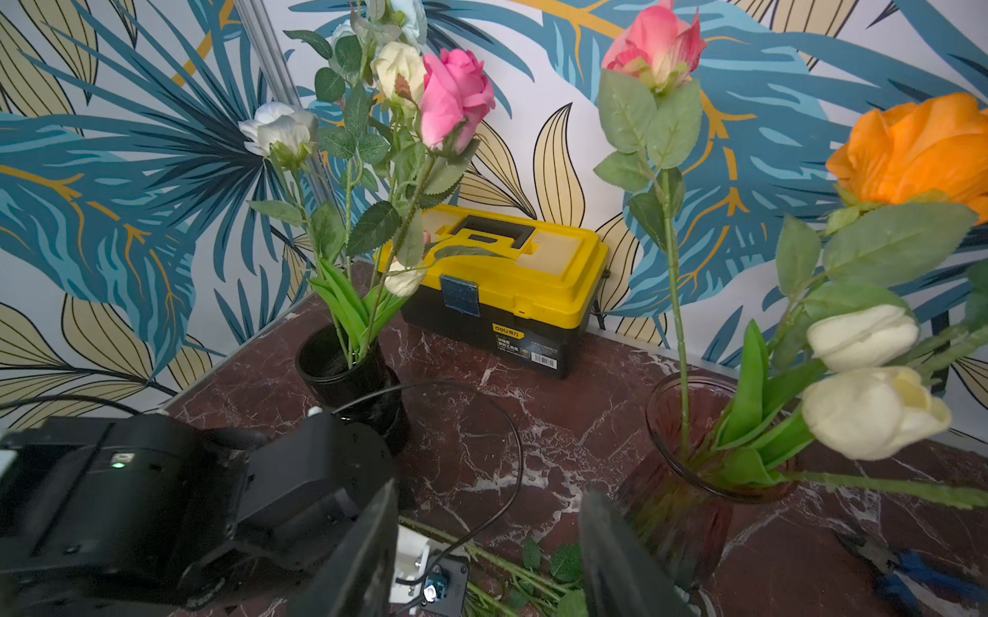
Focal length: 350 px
How far do I need to slide sideways to line up with the toolbox at (512, 278) (metres)? Return JSON. Use signs: + is right. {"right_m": 0.034}
what's the forward distance to the toolbox at (512, 278) from the fingertips along the gripper's axis
Report lengths in metres. Return JSON. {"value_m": 0.382}
